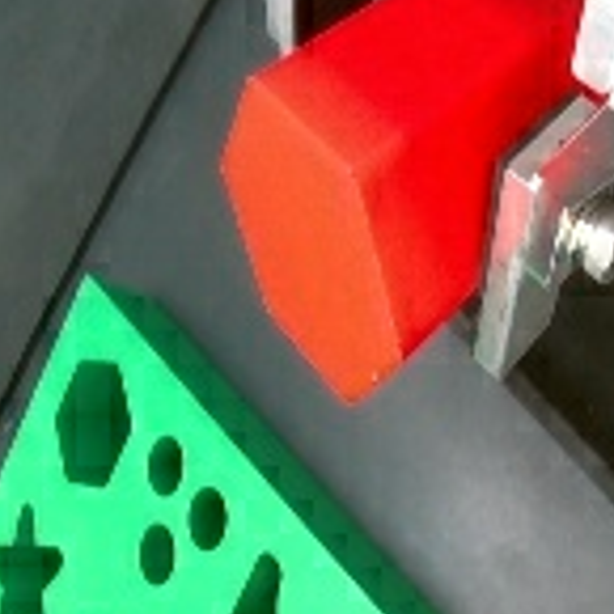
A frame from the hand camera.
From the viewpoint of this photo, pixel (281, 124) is 12 centimeters away.
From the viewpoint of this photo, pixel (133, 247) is 42 centimeters away.
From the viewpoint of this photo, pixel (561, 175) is 10 centimeters away.
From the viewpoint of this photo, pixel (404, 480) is 32 centimeters away.
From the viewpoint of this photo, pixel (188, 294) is 40 centimeters away.
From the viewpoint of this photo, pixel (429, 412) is 31 centimeters away.
